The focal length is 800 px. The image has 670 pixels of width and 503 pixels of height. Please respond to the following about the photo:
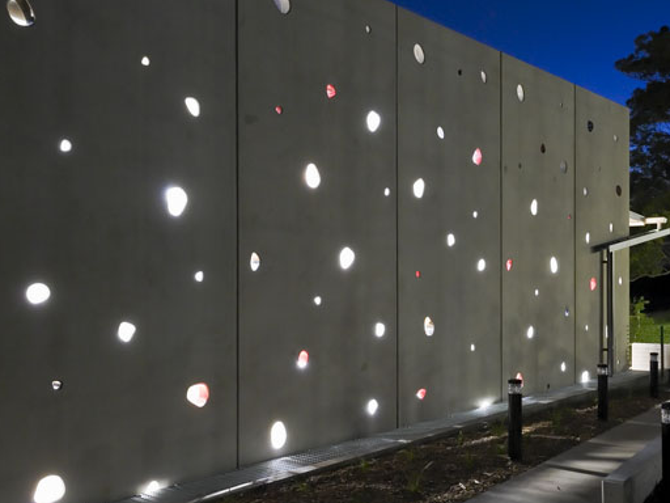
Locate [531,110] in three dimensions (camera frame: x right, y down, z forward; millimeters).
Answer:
(2710, -1933, 11038)

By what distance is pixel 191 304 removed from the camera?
20.7 feet

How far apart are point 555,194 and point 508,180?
4.73ft

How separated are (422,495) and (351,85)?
4.07m

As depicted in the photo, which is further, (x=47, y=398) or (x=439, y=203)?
(x=439, y=203)

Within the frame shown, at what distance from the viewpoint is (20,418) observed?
521 cm

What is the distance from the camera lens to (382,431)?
8300 millimetres

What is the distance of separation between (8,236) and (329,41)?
381 centimetres

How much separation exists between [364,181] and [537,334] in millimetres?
4306

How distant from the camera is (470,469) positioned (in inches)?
263

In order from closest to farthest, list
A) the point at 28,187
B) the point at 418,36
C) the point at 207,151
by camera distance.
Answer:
the point at 28,187 < the point at 207,151 < the point at 418,36

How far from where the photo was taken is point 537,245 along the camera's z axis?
36.5 feet

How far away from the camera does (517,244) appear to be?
1067 cm

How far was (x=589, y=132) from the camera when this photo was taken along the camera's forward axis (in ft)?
41.2

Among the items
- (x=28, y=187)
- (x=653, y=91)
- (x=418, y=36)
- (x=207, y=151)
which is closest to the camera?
(x=28, y=187)

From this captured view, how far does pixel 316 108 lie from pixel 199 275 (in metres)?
2.14

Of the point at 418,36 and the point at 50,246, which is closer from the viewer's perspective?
the point at 50,246

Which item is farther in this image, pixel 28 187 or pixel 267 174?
pixel 267 174

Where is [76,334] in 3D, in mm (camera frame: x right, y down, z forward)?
(-1778, 573, 5534)

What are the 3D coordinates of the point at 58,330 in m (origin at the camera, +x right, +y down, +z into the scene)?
(-1.86, 0.53, 5.42)

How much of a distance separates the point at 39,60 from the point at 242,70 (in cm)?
187

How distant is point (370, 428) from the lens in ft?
26.8

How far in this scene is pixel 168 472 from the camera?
6121 millimetres
